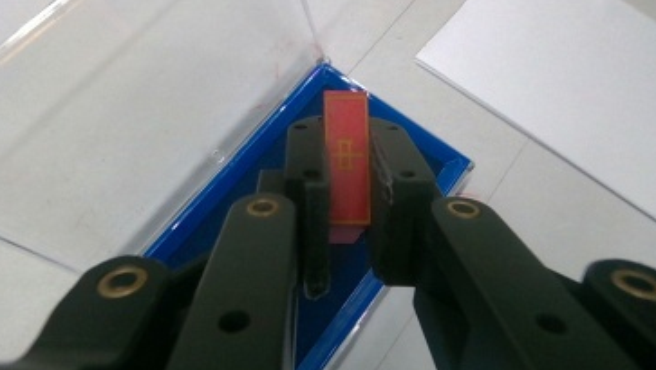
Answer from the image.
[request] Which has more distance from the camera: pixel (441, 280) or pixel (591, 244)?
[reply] Pixel (591, 244)
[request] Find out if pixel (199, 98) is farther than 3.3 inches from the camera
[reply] Yes
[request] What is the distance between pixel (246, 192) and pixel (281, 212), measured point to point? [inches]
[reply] 3.6 inches
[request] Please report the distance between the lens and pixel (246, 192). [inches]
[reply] 6.6 inches
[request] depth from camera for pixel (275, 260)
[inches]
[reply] 2.6 inches
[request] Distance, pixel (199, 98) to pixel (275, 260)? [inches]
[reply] 5.9 inches
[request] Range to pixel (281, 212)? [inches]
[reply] 3.1 inches
